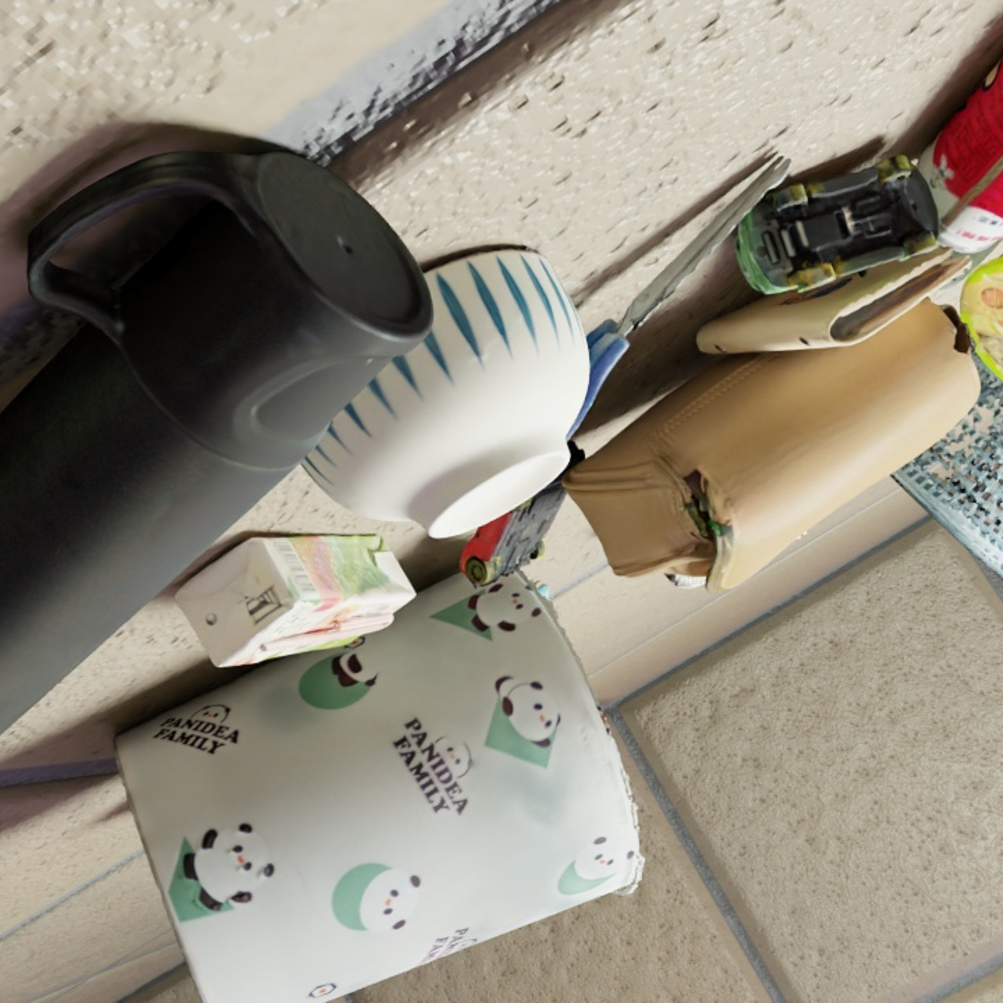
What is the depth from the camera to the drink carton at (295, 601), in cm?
61.1
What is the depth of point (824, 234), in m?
0.517
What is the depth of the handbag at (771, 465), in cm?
64.8
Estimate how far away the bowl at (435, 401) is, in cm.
46.2
